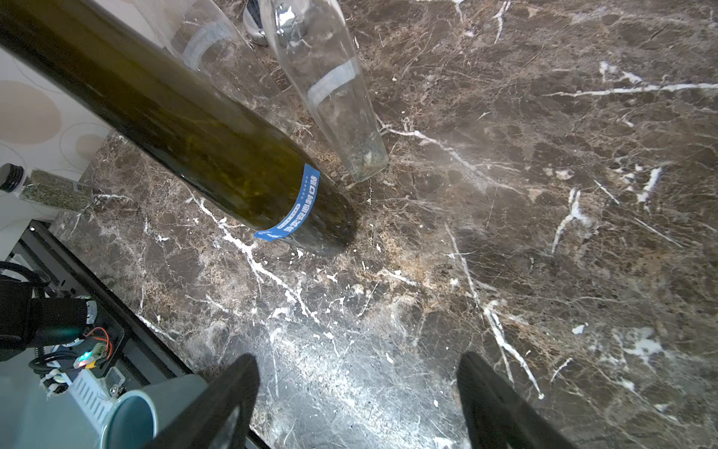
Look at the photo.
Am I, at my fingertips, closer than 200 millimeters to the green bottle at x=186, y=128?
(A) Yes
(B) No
A
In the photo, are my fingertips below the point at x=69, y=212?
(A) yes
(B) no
A
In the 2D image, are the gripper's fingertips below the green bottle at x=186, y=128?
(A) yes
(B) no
A
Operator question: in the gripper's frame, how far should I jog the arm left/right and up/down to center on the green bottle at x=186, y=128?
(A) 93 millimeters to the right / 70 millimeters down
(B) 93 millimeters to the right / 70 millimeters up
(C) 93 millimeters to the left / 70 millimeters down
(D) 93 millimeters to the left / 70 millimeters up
D
